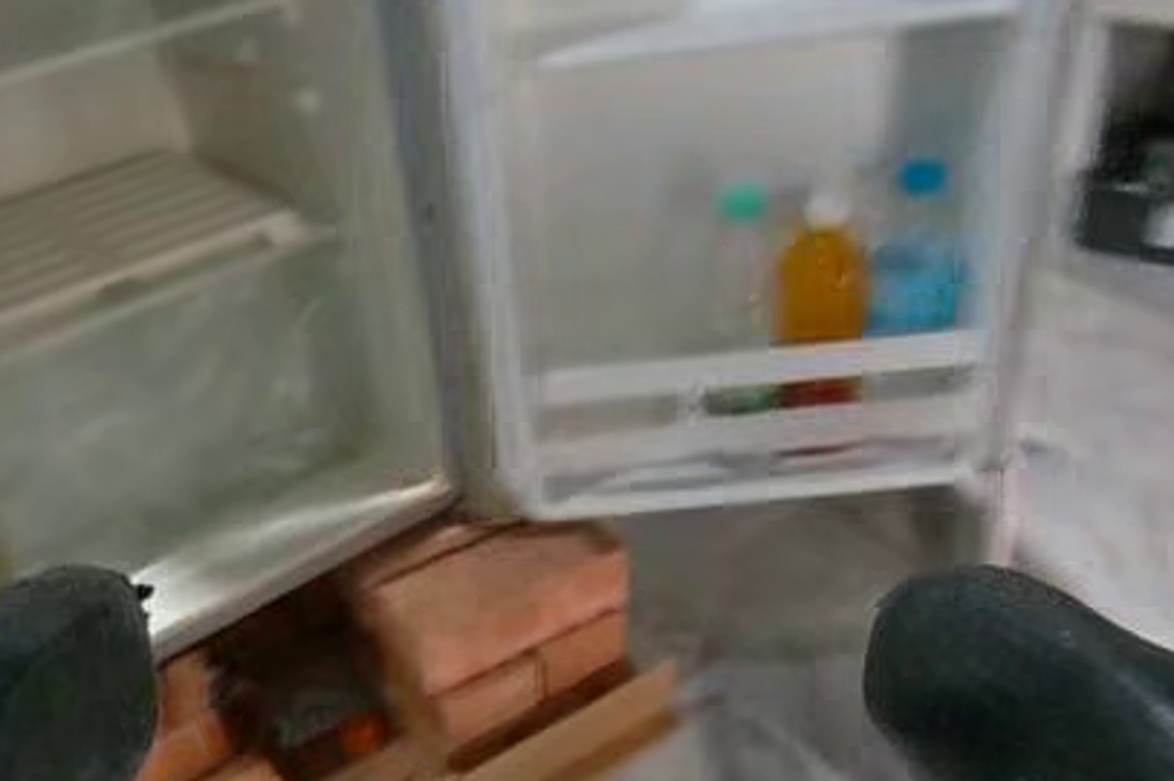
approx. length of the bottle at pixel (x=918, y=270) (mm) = 116
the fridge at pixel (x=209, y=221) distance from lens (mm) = 922
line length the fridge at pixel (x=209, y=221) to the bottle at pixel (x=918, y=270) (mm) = 528
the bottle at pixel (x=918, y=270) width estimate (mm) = 55
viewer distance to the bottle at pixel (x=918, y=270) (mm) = 838
